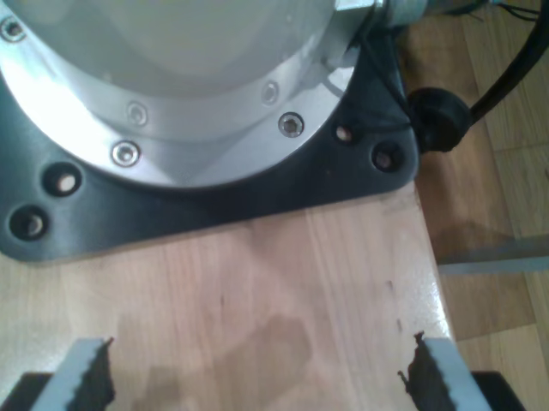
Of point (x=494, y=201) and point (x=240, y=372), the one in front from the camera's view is point (x=240, y=372).
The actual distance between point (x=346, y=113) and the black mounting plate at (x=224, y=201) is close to fifty millimetres.
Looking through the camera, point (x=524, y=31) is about one thousand one hundred thirty-two millimetres away.
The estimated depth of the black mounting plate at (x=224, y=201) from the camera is one hundred sixty-four millimetres.
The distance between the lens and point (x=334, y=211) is one hundred ninety-one millimetres.
